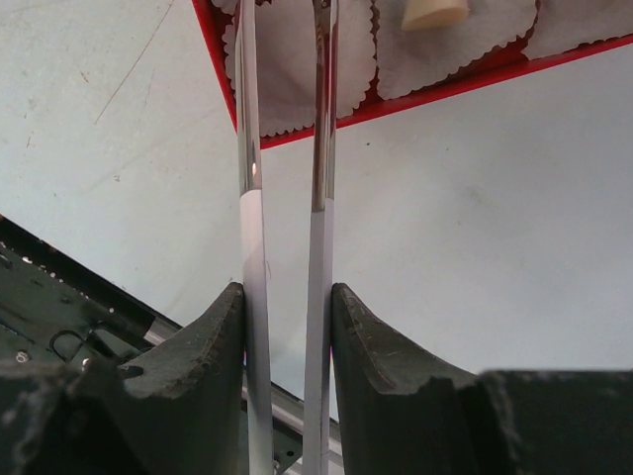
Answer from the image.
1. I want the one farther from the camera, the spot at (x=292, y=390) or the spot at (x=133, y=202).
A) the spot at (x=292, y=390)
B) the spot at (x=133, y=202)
A) the spot at (x=292, y=390)
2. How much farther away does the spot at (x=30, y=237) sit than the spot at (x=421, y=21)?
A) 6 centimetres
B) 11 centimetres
A) 6 centimetres
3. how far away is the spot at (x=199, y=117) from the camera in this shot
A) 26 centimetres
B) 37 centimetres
A) 26 centimetres
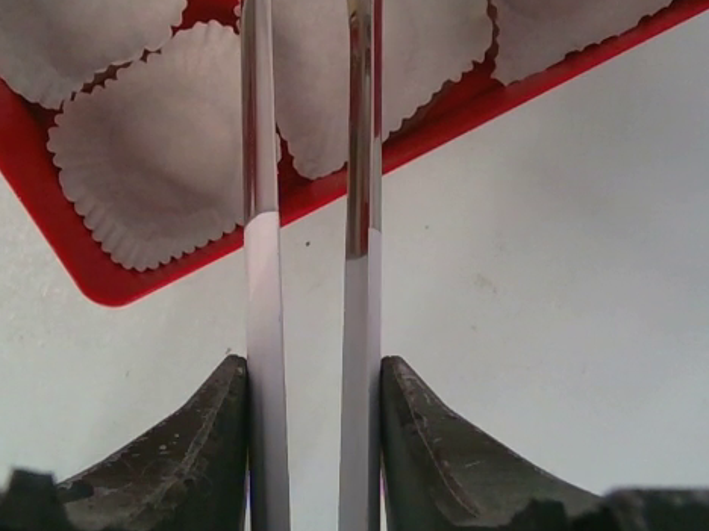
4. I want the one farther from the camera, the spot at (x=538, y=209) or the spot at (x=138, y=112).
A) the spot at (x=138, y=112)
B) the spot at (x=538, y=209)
B) the spot at (x=538, y=209)
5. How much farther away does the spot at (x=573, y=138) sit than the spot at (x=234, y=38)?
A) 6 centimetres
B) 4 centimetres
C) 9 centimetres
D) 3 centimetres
B) 4 centimetres
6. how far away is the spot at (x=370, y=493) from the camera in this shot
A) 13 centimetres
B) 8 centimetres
A) 13 centimetres
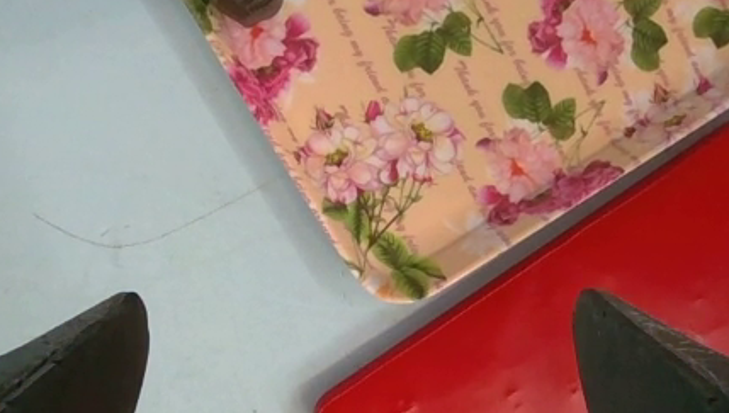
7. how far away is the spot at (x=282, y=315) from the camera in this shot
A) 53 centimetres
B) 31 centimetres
B) 31 centimetres
